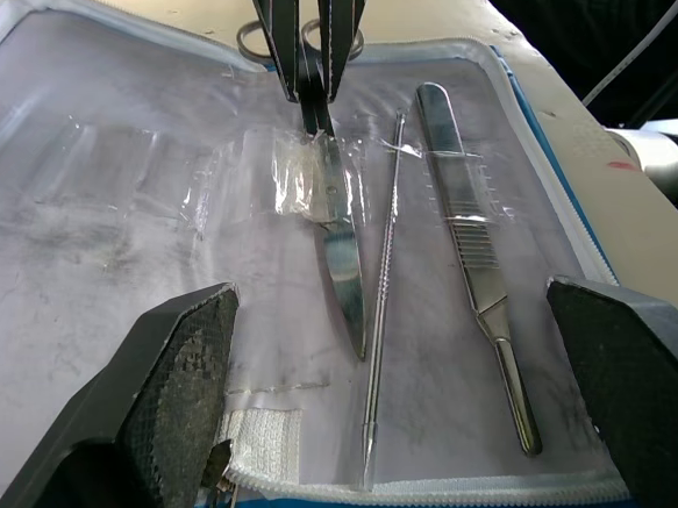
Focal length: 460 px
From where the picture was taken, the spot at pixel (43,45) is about 6.7 in away.
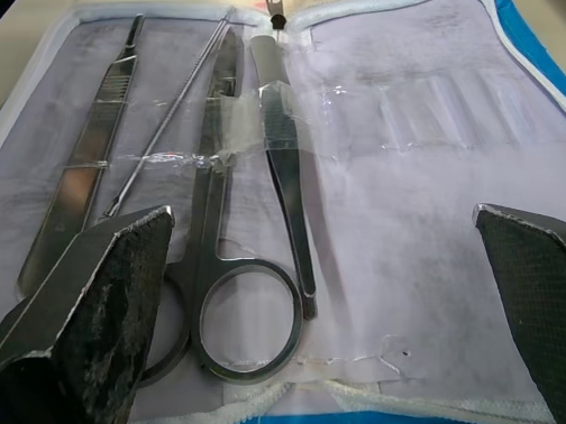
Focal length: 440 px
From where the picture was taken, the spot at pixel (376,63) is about 5.5 in away.
